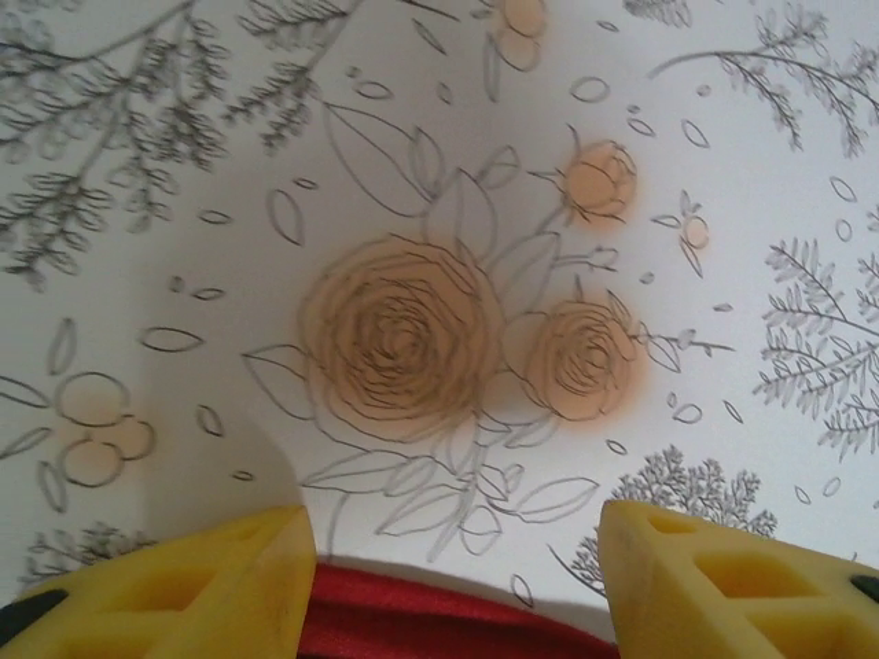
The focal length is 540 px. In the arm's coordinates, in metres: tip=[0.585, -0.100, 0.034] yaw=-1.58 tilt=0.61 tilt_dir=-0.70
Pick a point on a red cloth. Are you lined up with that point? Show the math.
Red cloth: at (364, 617)
Where the gripper would land if it went straight down: (430, 506)
Gap right in the picture ≈ -0.014 m
Gap up in the picture ≈ -0.019 m
Picture right, in the arm's axes = (cos(yaw), sin(yaw)) = (cos(-1.58), sin(-1.58)) = (-0.009, -1.000)
Picture up, in the arm's axes = (-sin(yaw), cos(yaw)) = (1.000, -0.009)
Move = gap right · picture right + gap up · picture up = -0.014 · (-0.009, -1.000) + (-0.019) · (1.000, -0.009) = (-0.019, 0.014) m
New position = tip + move = (0.585, -0.100) + (-0.019, 0.014) = (0.566, -0.086) m
Length of the move = √((-0.019)² + 0.014²) = 0.024 m
Lined up (within 0.02 m)? 0.024 ≥ 0.02, so no
